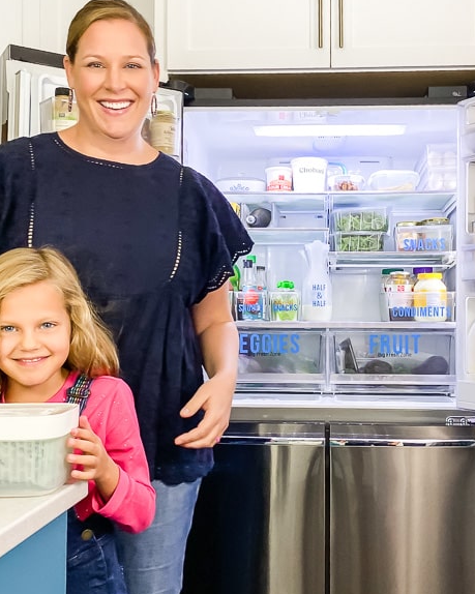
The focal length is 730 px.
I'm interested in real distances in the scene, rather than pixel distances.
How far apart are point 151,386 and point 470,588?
1110 mm

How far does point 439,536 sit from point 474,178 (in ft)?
3.14

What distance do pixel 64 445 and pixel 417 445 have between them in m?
1.26

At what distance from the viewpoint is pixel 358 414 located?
195cm

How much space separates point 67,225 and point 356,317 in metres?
1.26

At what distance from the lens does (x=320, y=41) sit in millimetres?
2011

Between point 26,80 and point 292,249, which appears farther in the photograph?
point 292,249

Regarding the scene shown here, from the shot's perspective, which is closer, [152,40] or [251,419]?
[152,40]

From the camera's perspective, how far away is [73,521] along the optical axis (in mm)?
1137

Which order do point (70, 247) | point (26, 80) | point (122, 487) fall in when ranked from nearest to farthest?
1. point (122, 487)
2. point (70, 247)
3. point (26, 80)

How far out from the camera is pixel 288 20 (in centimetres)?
203

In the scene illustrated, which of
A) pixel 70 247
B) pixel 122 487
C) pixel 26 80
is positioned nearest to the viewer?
pixel 122 487

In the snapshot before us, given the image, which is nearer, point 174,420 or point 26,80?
point 174,420

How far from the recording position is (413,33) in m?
2.00

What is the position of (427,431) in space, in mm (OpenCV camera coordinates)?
(501, 352, 1906)

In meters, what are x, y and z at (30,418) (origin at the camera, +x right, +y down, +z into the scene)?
(-0.23, 0.14, 0.82)

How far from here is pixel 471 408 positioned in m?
1.84

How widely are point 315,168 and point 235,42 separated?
43 centimetres

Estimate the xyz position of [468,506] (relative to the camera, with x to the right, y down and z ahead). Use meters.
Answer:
(0.60, 0.55, 1.90)

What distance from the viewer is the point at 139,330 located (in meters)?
1.34

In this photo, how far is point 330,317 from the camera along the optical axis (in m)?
2.25

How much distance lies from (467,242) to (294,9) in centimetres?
81

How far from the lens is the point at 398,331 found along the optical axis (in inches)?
85.1
